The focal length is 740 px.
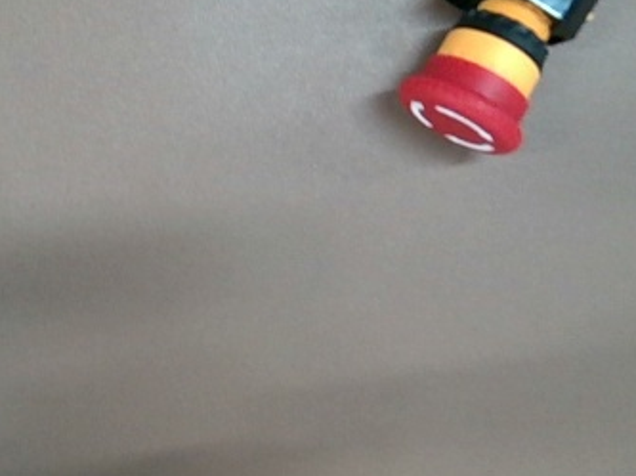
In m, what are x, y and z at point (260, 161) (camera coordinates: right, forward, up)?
(-0.019, 0.236, 0.024)

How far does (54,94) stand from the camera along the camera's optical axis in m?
0.223

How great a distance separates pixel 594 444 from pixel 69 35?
22.3cm

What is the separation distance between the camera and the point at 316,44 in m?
0.234

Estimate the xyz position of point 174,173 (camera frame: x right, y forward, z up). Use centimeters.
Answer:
(-4.6, 23.2, 2.0)

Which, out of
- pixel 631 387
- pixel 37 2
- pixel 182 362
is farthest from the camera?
pixel 631 387

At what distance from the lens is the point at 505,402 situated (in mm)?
261

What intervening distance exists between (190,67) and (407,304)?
0.104 metres

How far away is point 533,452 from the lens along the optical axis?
265 mm

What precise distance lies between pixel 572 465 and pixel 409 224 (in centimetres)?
10.5

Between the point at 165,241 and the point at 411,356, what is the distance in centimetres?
9.1

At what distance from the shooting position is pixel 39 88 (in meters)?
0.222

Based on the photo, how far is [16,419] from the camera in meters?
0.235

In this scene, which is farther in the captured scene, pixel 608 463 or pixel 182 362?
pixel 608 463

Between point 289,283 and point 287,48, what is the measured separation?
0.074m

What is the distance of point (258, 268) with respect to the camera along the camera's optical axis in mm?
241

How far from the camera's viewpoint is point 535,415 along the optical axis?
263 millimetres

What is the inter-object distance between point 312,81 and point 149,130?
0.053m

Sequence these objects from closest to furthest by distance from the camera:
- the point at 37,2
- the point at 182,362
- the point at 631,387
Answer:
the point at 37,2, the point at 182,362, the point at 631,387

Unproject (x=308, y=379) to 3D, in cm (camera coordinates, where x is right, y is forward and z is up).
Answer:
(-0.4, 24.9, -4.8)

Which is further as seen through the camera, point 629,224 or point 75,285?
point 629,224

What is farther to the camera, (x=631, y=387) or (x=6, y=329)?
(x=631, y=387)

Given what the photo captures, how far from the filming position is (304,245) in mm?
242
